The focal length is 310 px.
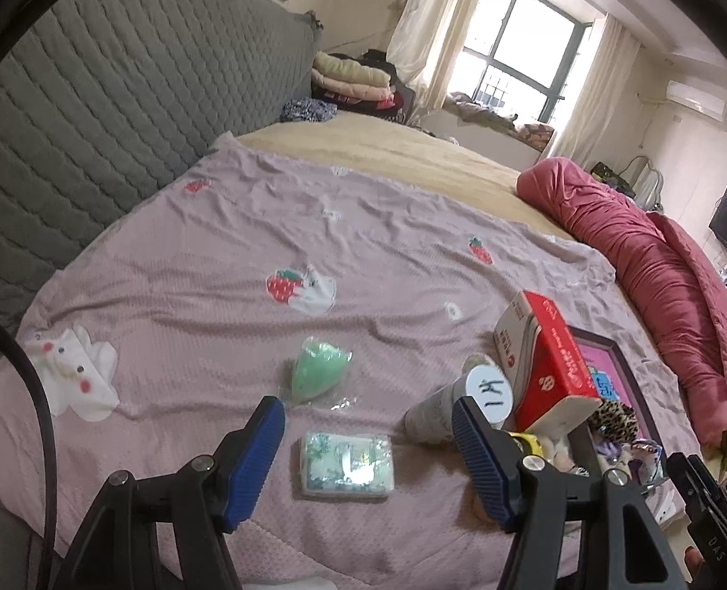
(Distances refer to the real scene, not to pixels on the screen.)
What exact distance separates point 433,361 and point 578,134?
3.274 m

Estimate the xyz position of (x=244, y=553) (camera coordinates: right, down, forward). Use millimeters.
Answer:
(-89, 186, 155)

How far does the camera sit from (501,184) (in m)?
1.222

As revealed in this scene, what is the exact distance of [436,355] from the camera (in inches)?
14.16

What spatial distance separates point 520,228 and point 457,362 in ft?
1.856

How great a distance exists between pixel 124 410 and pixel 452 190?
3.044 feet

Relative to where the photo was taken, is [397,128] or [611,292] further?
[397,128]

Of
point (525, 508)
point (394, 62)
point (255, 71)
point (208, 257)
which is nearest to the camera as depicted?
point (525, 508)

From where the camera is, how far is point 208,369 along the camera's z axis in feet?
0.848

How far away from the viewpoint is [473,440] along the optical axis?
0.292 feet

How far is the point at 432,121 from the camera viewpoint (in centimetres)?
252.2

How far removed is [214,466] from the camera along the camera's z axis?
0.225ft

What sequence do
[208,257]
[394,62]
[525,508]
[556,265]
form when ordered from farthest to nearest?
[394,62] → [556,265] → [208,257] → [525,508]

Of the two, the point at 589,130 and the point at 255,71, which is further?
the point at 589,130

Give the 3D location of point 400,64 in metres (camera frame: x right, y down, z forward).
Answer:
(0.292, -1.963, 2.086)

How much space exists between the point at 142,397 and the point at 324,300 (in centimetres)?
23.5

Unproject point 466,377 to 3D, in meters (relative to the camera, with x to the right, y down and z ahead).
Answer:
(0.077, 0.061, 0.218)

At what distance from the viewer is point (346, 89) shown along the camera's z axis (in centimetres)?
155.6

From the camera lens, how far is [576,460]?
0.278 m

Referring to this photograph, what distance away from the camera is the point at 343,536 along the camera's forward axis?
18.3 cm

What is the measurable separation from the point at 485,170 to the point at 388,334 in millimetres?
1308

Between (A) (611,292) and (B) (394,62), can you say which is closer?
(A) (611,292)

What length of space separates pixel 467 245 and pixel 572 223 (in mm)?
726
